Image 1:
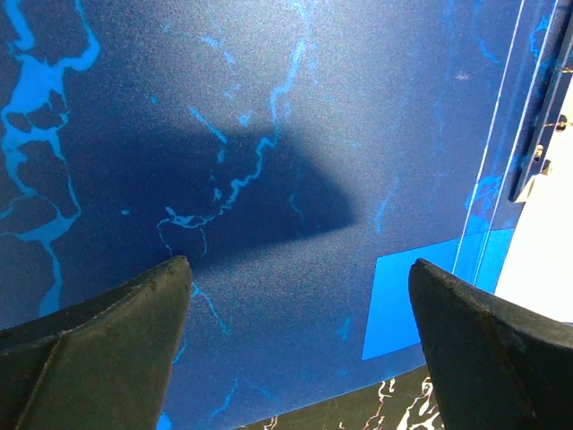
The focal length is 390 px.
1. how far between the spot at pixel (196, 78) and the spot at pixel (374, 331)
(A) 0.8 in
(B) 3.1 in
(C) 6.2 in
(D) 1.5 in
(C)
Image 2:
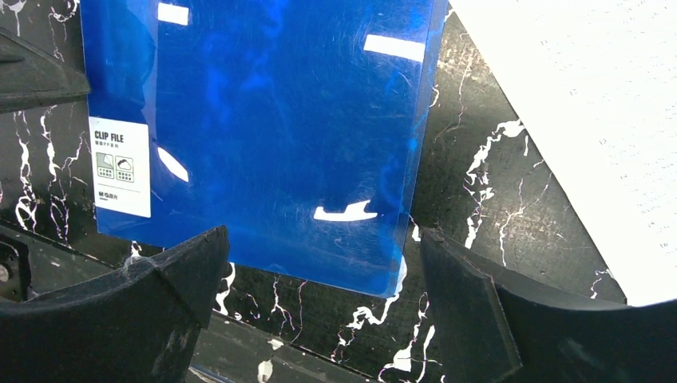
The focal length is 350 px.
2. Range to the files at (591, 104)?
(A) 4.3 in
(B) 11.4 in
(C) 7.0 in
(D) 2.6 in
(C)
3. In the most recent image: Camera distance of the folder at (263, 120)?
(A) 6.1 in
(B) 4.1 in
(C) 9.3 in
(C)
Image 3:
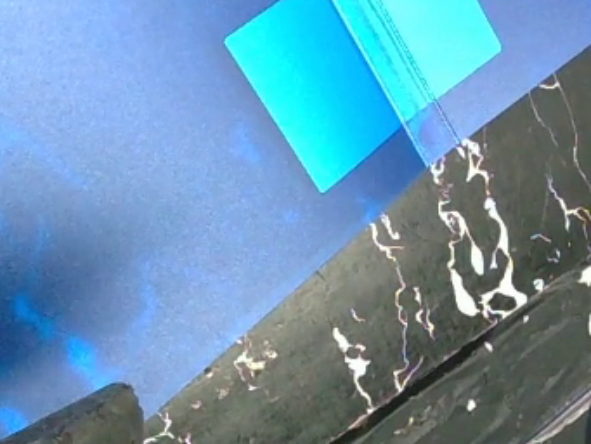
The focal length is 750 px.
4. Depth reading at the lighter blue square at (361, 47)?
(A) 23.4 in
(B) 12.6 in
(B)
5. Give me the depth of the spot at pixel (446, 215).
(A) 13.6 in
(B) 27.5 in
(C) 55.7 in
(A)
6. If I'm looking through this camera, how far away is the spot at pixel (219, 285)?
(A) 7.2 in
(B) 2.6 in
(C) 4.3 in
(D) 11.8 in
(D)
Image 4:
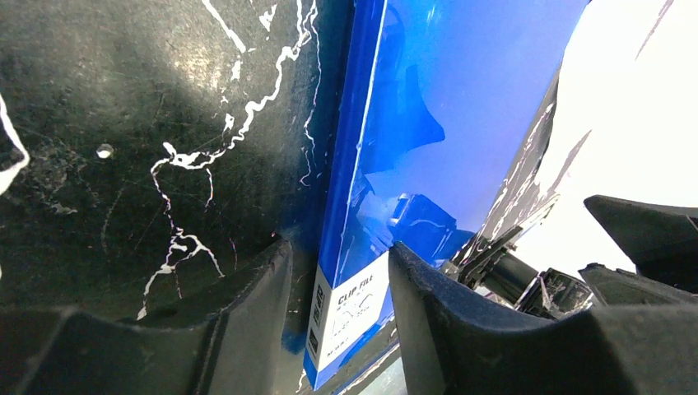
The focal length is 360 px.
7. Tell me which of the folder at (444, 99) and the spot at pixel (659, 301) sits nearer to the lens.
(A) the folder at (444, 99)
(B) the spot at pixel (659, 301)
(A)
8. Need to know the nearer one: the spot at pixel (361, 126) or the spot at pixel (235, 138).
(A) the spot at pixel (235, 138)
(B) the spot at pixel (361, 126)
(A)
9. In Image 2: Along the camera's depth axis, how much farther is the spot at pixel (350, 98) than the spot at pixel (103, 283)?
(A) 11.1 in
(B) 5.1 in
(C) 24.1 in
(B)
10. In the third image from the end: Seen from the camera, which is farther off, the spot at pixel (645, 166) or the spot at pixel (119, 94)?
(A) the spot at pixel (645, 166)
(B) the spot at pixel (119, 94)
(B)
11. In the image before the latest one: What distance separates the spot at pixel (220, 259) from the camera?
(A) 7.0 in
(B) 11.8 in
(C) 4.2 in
(B)
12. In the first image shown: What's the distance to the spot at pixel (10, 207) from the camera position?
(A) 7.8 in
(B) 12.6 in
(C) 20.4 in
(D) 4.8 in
(D)
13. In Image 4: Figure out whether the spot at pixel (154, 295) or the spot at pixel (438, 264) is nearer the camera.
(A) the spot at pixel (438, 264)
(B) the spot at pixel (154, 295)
(B)
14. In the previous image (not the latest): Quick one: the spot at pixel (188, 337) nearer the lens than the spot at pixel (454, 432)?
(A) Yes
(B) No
(A)
